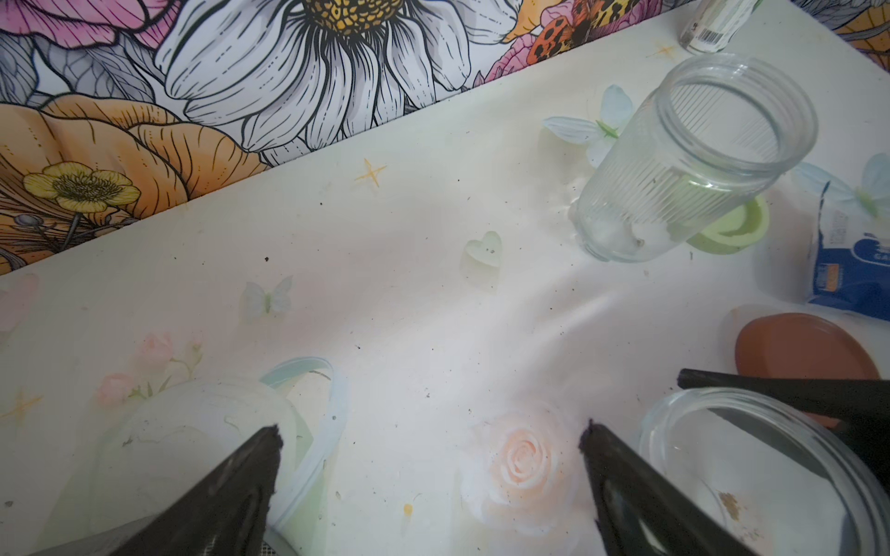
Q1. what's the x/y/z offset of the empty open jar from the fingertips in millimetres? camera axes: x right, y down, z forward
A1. (135, -104, 67)

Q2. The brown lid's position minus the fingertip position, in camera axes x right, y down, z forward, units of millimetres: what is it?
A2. (276, 8, 139)

